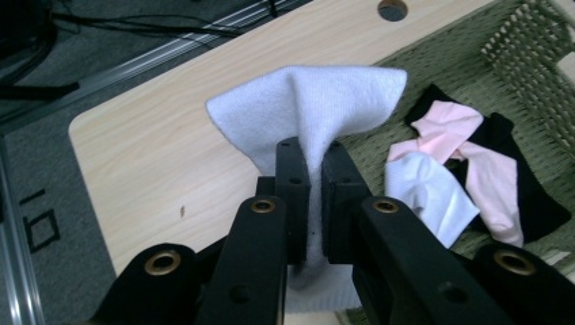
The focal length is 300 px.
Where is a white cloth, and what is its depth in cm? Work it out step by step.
Position in the image: (422, 184)
Opposite edges: (393, 161), (466, 226)
Size in the image = √((466 - 393)² + (226 - 161)²) = 98 px
Physical size ≈ 11.3 cm
Distance = focal length × physical size / size in the image = 300 × 11.3 / 98 = 34.6 cm
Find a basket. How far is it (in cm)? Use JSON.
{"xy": [490, 57], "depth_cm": 43.4}
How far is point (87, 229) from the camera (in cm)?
105.2
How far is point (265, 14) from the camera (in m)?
1.27
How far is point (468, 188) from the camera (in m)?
0.35
